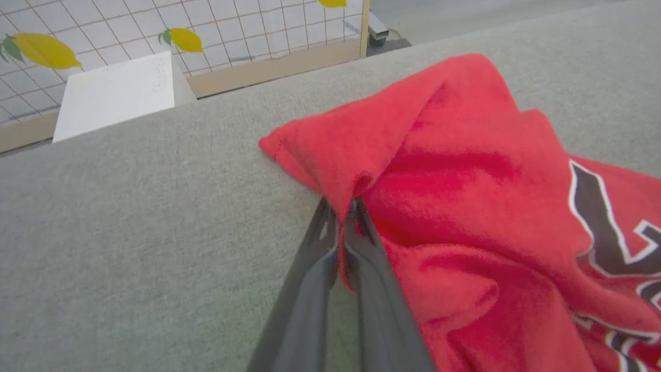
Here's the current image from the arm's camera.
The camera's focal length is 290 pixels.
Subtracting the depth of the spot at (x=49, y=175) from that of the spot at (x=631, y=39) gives 8.2 centimetres.
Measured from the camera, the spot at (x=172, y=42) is 59.2 centimetres away.
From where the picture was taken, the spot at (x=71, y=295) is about 12.0 centimetres away.
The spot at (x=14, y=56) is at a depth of 52.1 centimetres.
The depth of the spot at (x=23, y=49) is 51.8 centimetres.
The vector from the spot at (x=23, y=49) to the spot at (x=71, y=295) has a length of 70.6 centimetres.
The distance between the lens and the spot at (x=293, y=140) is 14.6 centimetres.
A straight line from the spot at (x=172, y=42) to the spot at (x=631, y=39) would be 72.4 centimetres long.
